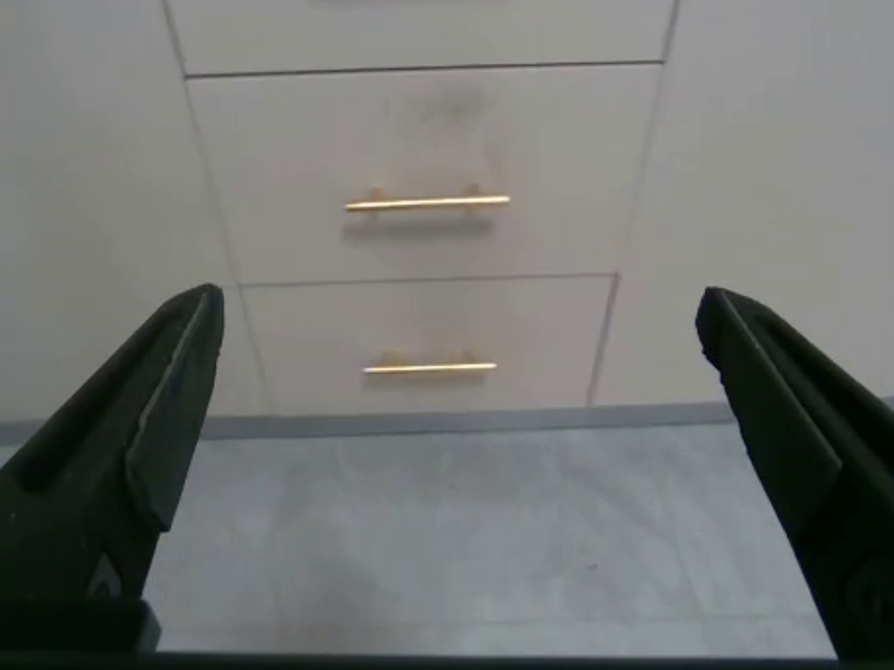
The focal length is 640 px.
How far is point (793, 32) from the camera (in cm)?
53.5
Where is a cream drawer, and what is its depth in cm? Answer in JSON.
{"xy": [526, 133], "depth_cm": 59.5}
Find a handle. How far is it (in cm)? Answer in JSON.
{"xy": [474, 201], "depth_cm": 63.5}
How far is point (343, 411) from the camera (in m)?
0.862
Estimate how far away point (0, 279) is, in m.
0.694
